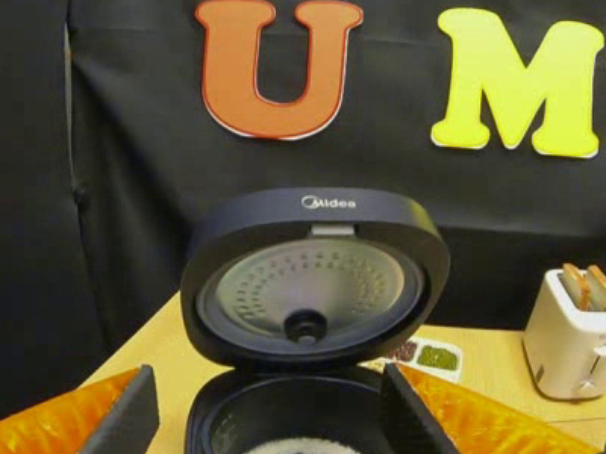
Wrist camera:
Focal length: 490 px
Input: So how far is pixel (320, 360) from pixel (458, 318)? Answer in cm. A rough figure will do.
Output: About 56 cm, straight-line.
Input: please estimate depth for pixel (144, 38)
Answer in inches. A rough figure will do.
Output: Somewhere near 33 in.
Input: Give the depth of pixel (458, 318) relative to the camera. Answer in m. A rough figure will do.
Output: 0.95 m or so.
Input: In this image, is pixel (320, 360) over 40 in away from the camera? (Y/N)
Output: N
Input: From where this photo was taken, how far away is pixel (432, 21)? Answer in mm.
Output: Pixel (432, 21) sits about 774 mm away.
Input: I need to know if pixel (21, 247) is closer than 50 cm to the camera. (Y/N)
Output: N
